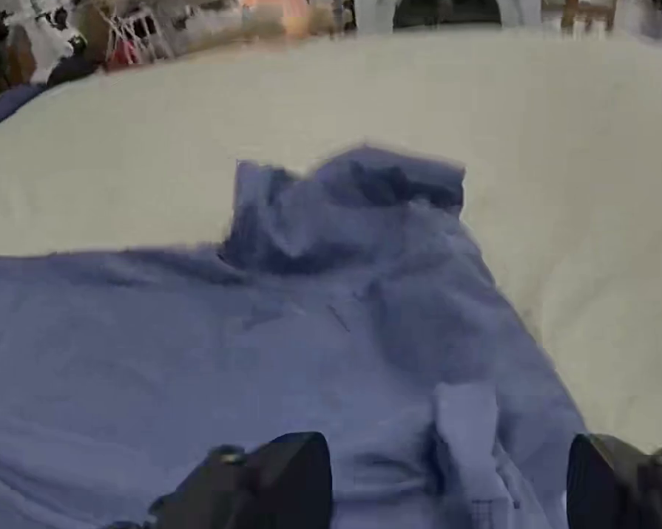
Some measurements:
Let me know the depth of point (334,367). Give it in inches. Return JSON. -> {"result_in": 9.3}
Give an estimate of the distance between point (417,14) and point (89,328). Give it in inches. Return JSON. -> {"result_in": 50.8}
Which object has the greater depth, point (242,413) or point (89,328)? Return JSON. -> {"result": "point (89,328)"}
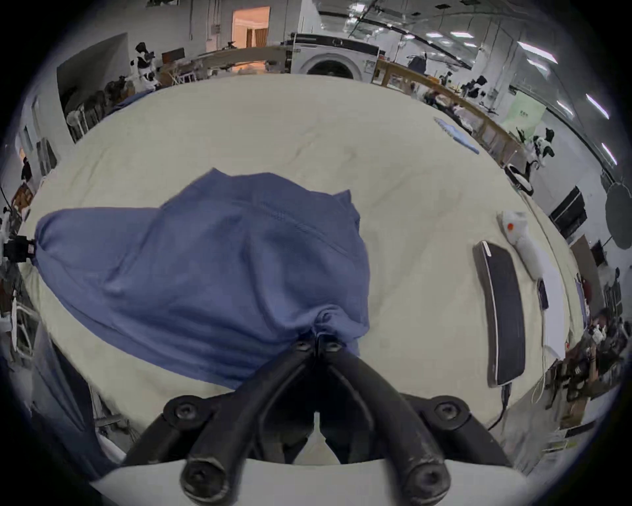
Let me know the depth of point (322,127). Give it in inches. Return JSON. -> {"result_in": 10.2}
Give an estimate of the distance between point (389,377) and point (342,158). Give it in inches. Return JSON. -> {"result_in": 9.2}
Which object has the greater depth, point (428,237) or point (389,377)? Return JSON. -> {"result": "point (428,237)"}
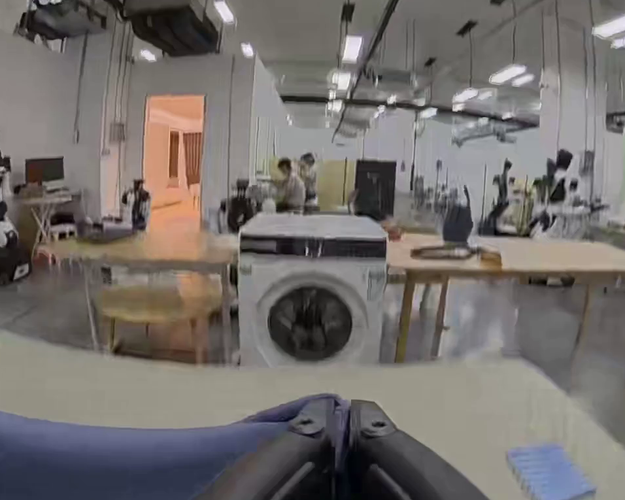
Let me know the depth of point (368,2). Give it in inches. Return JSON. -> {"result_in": 284.7}
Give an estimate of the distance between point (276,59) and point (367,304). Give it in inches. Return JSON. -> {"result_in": 327.0}
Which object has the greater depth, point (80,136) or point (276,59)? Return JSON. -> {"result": "point (276,59)"}
